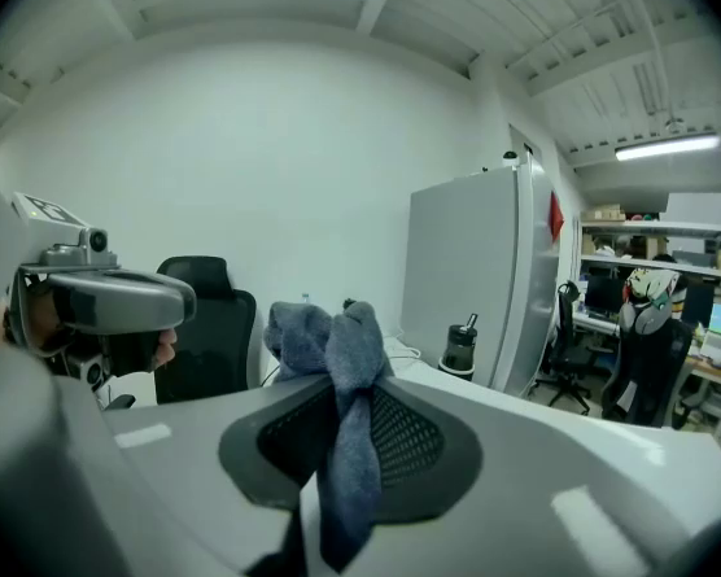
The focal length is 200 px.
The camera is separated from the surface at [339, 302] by 96 centimeters.
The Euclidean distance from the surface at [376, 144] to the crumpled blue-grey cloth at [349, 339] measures 109 centimeters.
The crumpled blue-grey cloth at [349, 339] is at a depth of 10 centimeters.
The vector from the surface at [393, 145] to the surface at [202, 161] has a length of 95 centimeters.
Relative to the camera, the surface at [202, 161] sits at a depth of 64 centimeters.
